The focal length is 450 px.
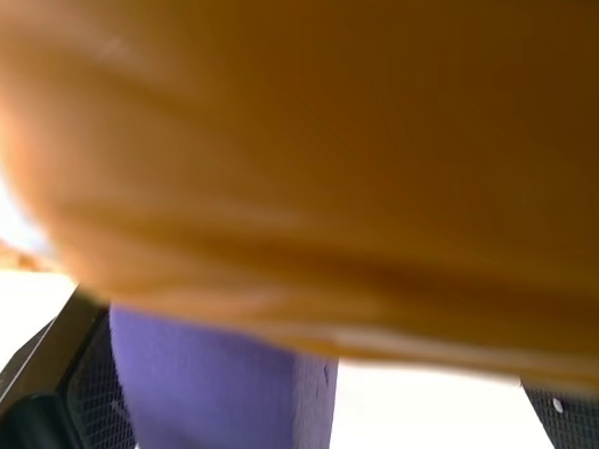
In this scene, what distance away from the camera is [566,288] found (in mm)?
58

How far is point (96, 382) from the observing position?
6.4 centimetres

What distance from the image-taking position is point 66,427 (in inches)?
2.40

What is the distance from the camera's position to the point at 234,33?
5.8 centimetres

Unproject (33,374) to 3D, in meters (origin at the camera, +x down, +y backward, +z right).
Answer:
(0.020, -0.059, -0.036)

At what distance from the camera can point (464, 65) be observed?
56 mm

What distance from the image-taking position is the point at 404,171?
0.184 ft

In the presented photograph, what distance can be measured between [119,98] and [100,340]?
0.034m

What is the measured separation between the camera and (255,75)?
2.27 inches

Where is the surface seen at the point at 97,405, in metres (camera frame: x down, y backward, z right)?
(0.026, -0.065, -0.029)

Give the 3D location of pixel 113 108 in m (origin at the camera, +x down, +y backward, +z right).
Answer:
(-0.016, -0.060, -0.025)

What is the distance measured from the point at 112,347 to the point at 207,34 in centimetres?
4.6

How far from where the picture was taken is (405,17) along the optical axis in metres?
0.056

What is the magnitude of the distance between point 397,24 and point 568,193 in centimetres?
2.9

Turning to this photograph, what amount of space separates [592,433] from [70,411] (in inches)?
2.94

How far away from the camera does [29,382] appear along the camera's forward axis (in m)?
0.059

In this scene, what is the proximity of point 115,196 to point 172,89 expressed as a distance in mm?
16
